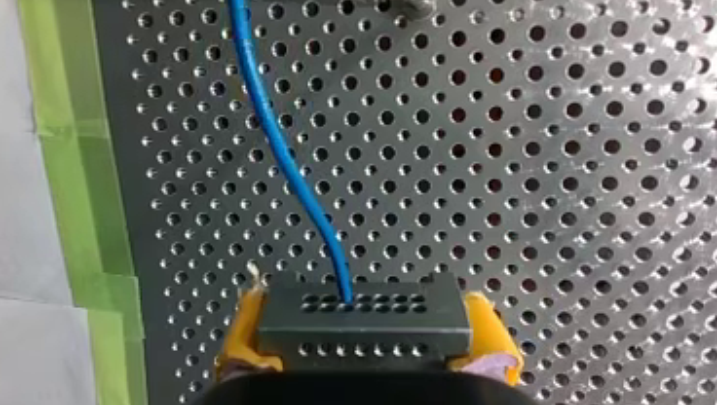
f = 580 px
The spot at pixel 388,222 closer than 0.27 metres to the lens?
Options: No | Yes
No
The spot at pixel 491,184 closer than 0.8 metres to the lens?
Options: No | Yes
Yes
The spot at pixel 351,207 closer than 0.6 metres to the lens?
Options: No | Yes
Yes
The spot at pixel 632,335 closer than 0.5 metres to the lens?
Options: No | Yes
Yes
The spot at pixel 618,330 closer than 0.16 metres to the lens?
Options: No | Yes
No
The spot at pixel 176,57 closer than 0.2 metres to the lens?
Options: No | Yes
No
